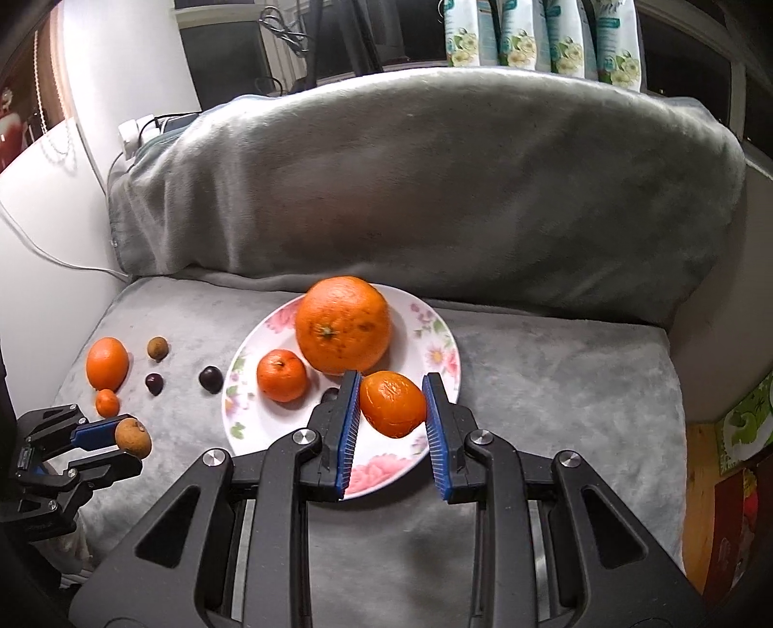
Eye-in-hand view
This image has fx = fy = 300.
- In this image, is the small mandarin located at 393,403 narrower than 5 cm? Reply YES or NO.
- YES
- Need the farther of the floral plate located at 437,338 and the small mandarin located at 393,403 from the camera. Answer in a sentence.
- Between the floral plate located at 437,338 and the small mandarin located at 393,403, the more distant from the lens is the floral plate.
